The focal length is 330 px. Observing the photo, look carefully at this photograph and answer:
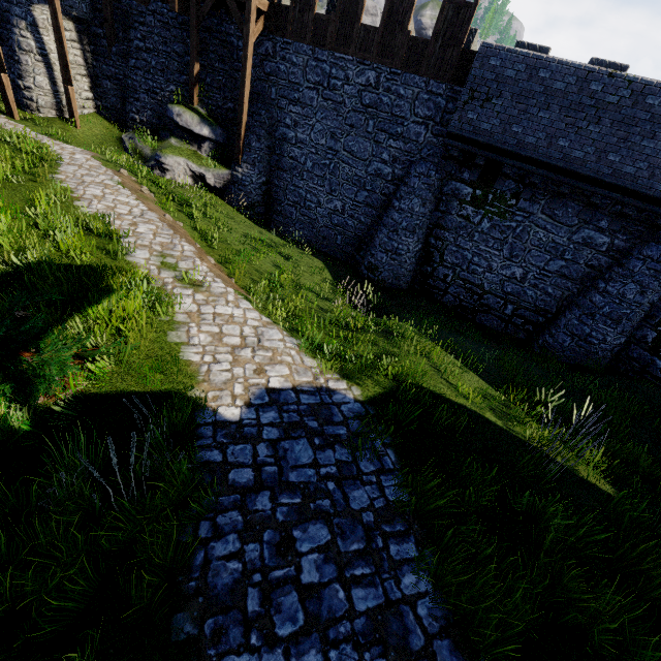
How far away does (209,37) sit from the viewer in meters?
14.9

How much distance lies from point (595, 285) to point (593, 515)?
383 inches

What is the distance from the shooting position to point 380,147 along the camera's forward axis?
45.3 ft

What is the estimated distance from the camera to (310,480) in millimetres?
4402

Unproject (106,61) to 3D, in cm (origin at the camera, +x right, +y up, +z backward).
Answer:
(-1115, 1342, -1648)

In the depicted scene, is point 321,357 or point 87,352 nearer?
point 87,352

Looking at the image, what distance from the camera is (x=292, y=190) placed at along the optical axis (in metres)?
16.6

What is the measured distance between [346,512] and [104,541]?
258cm

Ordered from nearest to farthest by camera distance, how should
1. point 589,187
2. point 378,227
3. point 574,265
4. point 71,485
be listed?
point 71,485
point 589,187
point 574,265
point 378,227

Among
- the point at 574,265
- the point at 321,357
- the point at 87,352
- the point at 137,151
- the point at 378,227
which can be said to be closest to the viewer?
the point at 87,352

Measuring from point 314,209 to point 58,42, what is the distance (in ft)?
42.1

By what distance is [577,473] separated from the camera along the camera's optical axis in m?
5.97

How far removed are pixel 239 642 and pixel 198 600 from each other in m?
0.53

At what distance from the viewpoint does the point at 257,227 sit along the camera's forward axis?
15.8 m

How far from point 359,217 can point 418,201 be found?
3144 mm

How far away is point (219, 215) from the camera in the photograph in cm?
1440

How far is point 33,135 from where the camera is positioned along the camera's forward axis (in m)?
13.6

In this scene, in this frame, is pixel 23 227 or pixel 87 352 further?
pixel 23 227

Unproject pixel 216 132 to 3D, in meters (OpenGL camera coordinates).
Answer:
(-5.47, 9.47, -15.83)

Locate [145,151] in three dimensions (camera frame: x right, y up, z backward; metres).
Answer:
(-8.98, 8.68, -16.00)

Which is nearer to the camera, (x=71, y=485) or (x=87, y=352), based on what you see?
(x=71, y=485)

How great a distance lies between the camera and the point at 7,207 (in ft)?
24.2

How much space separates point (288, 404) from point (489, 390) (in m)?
5.08
